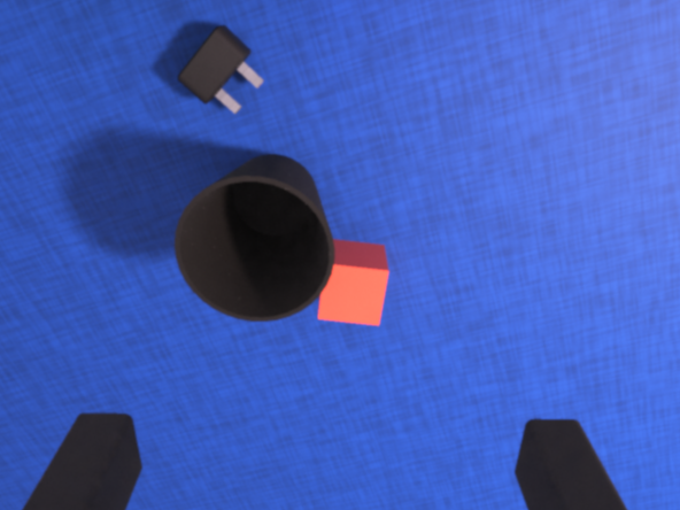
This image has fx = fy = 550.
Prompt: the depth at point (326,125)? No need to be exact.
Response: The camera is 37 cm from point (326,125).

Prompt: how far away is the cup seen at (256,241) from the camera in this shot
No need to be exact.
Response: Estimated at 39 cm.

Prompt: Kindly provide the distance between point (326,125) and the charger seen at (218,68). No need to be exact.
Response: My estimate is 8 cm.

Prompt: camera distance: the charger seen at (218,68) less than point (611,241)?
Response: yep

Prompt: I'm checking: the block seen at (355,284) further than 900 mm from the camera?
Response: nope

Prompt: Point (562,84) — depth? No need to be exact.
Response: Depth: 36 cm.

